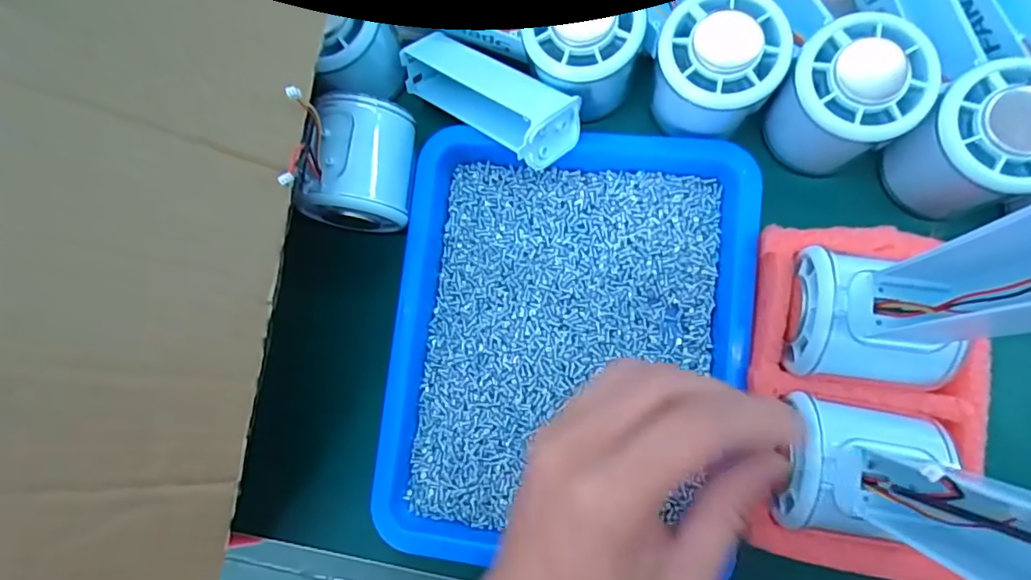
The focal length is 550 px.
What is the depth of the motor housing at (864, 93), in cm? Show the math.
Endpoints: (763, 137), (933, 44)
True span ≈ 9.2 cm
Span in pixels = √((933 - 763)² + (137 - 44)²) = 194 px
Depth = focal length × true span / span in pixels = 550 × 9.2 / 194 = 26.1 cm
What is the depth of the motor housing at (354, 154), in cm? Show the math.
Endpoints: (354, 93), (354, 230)
True span ≈ 7.1 cm
Span in pixels = 230 - 93 = 137 px
Depth = focal length × true span / span in pixels = 550 × 7.1 / 137 = 28.5 cm
